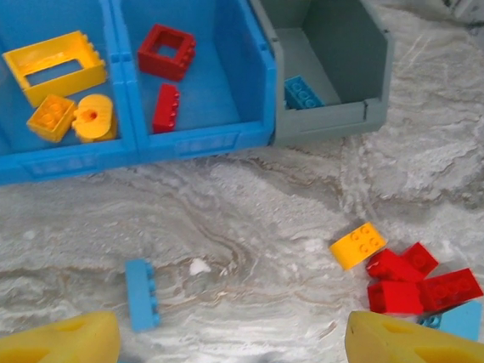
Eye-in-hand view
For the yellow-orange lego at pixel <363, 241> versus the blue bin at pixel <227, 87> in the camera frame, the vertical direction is down.
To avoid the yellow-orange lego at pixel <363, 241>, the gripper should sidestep left.
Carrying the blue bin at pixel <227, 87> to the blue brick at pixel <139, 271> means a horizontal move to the left in the frame.
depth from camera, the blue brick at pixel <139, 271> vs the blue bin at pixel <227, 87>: closer
